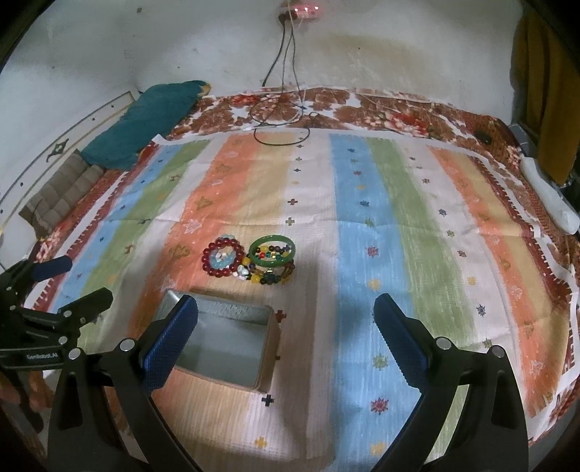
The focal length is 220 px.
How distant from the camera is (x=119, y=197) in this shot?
0.507 m

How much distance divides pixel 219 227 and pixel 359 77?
885 mm

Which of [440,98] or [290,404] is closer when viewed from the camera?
[290,404]

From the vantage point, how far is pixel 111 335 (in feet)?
0.806

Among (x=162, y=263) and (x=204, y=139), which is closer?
(x=162, y=263)

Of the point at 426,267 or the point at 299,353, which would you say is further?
the point at 426,267

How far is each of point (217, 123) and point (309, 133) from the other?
14.77 inches

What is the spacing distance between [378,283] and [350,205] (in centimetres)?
16.9

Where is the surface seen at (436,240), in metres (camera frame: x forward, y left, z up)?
(0.348, -0.273, -0.006)

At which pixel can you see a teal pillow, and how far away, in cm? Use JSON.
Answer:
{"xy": [144, 123], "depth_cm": 66.8}

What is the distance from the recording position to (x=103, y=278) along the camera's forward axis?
0.324m

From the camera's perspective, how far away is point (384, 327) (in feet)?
0.321

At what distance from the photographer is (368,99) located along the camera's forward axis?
0.747m

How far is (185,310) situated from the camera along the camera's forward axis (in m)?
0.094

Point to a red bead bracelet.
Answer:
(222, 259)

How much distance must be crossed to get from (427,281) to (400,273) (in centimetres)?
4.9

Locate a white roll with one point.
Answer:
(547, 196)

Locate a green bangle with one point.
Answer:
(272, 250)

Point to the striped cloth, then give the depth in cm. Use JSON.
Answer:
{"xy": [416, 217], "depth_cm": 38.6}

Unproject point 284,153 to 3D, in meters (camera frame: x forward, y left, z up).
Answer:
(0.559, 0.012, 0.220)

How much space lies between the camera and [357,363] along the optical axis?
23.0 centimetres

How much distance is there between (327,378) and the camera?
0.728ft
